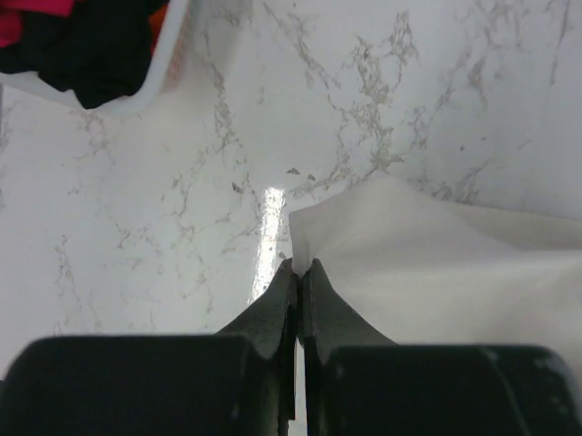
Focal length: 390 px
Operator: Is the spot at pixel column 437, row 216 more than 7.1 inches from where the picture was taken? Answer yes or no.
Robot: yes
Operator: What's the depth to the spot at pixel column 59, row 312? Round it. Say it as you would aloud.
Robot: eighteen inches
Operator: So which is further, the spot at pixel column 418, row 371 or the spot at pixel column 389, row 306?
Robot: the spot at pixel column 389, row 306
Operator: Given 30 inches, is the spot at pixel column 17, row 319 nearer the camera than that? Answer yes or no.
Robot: yes
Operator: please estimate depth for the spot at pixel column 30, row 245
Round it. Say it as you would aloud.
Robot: eighteen inches
